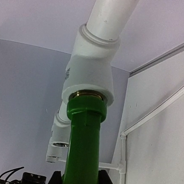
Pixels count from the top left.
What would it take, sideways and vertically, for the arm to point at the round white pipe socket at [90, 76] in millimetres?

Approximately 4 mm to the right and 60 mm up.

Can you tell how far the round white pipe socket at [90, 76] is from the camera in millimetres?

Approximately 95 mm.

